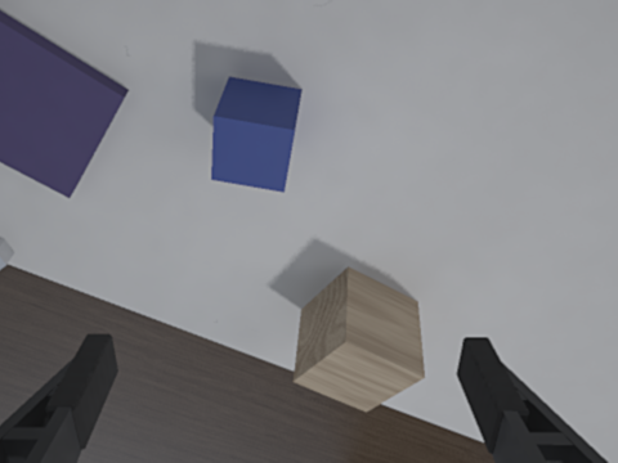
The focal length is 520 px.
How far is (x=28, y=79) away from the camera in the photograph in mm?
211

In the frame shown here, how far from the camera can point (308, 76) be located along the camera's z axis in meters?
0.209

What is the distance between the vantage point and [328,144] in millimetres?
231

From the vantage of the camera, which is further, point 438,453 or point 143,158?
point 438,453

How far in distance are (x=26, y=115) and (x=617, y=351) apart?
34.6cm

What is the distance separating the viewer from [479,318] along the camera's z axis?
0.307 m

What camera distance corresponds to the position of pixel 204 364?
5.162ft

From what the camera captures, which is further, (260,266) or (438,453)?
(438,453)

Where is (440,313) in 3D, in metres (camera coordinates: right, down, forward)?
(0.077, 0.048, 0.307)

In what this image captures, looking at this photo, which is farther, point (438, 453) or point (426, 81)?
point (438, 453)

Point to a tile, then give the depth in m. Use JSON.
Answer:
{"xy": [16, 95], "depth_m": 0.217}

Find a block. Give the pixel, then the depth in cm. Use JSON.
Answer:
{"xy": [254, 134], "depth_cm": 19.3}

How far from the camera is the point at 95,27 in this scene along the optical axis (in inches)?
7.90

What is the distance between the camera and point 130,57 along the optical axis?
20.8 centimetres

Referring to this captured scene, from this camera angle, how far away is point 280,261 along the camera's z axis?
11.30 inches

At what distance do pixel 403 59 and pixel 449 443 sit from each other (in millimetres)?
1826

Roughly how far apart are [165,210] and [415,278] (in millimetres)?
139

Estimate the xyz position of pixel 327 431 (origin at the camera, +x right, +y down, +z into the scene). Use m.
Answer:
(0.064, 0.697, 1.811)

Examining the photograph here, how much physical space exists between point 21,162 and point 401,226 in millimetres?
188
